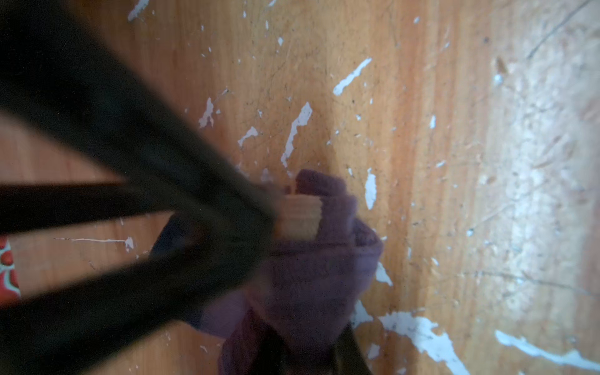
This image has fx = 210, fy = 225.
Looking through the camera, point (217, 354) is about 15.7 cm away.
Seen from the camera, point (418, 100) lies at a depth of 8.2 cm.
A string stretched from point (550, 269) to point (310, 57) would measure 11.9 cm.
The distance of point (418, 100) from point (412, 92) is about 0.4 cm.
